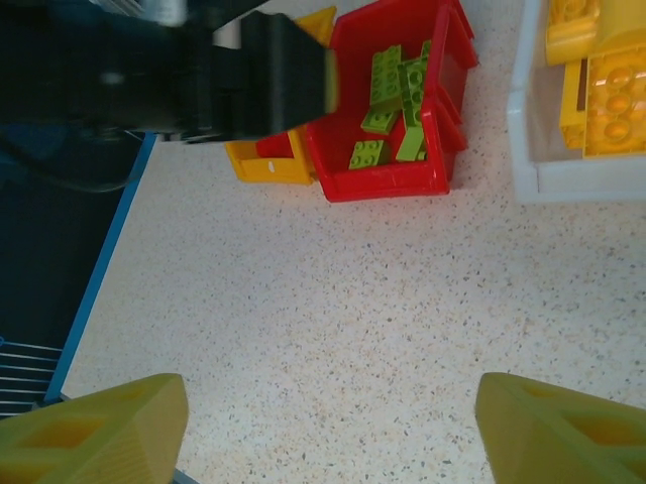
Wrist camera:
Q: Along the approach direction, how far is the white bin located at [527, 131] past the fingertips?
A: About 18.7cm
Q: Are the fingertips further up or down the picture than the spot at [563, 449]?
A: Up
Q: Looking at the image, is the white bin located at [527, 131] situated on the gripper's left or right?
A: Right
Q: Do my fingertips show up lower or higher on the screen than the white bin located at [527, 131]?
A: Lower
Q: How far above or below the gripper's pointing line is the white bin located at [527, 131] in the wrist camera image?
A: Up 2.7cm
